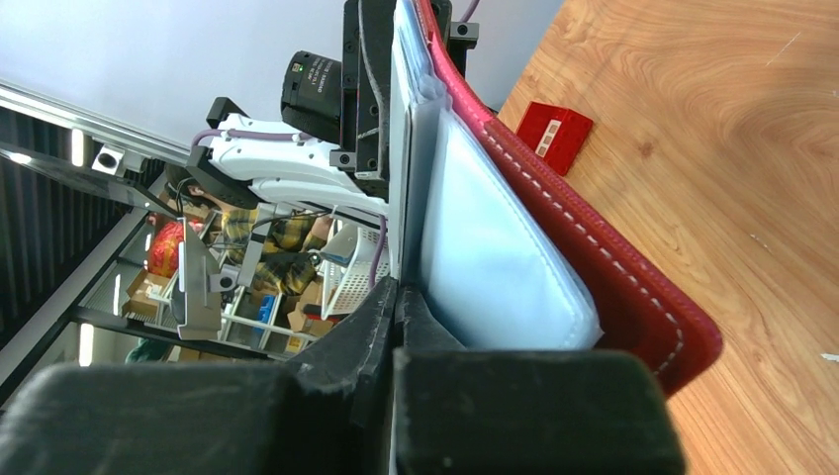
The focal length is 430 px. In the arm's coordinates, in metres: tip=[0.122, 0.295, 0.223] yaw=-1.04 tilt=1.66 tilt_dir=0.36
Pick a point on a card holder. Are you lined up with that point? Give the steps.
Card holder: at (656, 326)
Going straight down, the gripper lands at: (787, 419)
Gap right in the image ≈ 0.068 m, ignoring height (the point only appears left of the landing spot because of the viewpoint)
Gap up in the image ≈ -0.060 m, ignoring height (the point only appears above the landing spot because of the viewpoint)
Image right, in the arm's axes = (cos(yaw), sin(yaw)) = (cos(-1.04), sin(-1.04)) = (0.506, -0.862)
Image up, in the arm's axes = (-sin(yaw), cos(yaw)) = (0.862, 0.506)
Move = gap right × image right + gap up × image up = 0.068 × (0.506, -0.862) + (-0.060) × (0.862, 0.506) = (-0.017, -0.089) m
New position = tip + move = (0.122, 0.295) + (-0.017, -0.089) = (0.105, 0.206) m
Length of the move = √((-0.017)² + (-0.089)²) = 0.091 m
Lined up (within 0.02 m)? 0.091 ≥ 0.02, so no
